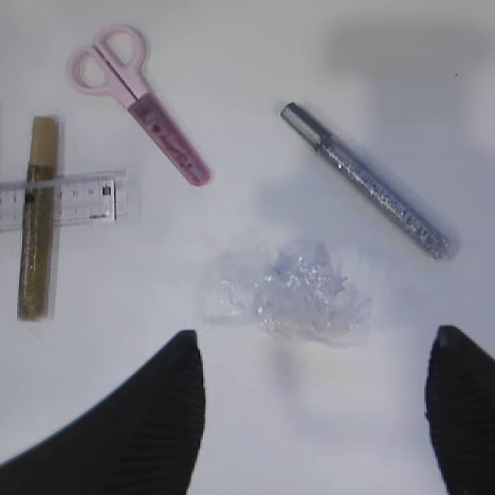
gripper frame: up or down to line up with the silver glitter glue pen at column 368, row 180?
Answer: Down.
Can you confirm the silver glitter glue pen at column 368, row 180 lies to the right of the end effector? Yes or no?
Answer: Yes.
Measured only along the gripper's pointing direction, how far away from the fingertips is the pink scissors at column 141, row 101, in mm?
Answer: 238 mm.
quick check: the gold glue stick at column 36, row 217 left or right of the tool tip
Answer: Left.
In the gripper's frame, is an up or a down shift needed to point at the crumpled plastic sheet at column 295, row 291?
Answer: Down.
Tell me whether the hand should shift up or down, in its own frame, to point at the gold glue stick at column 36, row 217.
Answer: Down.
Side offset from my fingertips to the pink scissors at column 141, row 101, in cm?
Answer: Left 10.3 cm.
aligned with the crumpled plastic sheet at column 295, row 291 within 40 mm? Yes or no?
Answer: No.
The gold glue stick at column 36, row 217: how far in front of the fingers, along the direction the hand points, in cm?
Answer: 20.4 cm.
